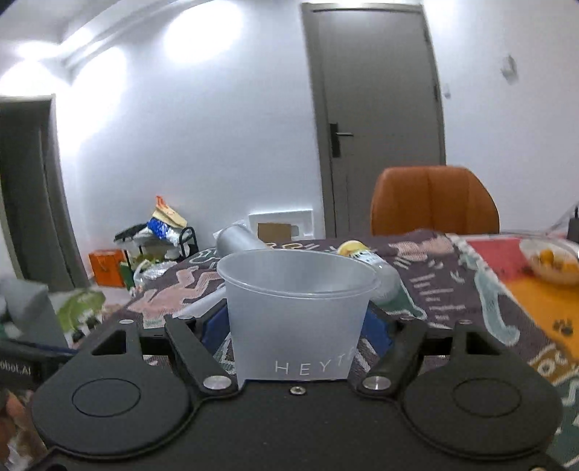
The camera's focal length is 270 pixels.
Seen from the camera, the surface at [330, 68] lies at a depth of 5.2ft.
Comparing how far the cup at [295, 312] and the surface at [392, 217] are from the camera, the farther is the surface at [392, 217].
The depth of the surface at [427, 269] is 1.5ft.
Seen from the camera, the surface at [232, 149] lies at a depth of 6.1ft.
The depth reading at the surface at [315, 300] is 0.3ft.
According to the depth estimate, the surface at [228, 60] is 5.4ft from the camera.
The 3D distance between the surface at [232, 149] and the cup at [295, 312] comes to 6.3ft.
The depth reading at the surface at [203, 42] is 5.3ft.
